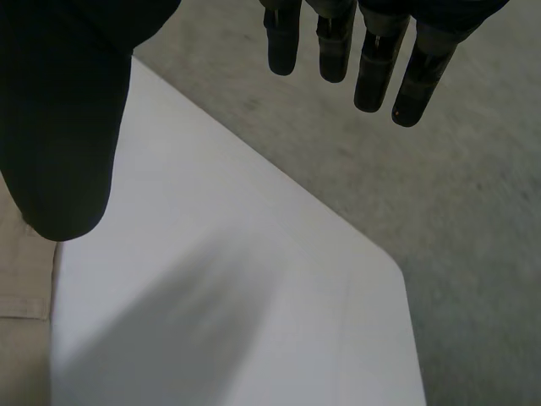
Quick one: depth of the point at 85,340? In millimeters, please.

219 mm

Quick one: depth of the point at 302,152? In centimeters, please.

66.7 cm

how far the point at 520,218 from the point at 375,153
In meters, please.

0.283 m

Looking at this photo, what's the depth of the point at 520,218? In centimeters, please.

59.7 cm

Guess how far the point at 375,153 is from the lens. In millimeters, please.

630 mm

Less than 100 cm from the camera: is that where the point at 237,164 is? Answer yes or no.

yes

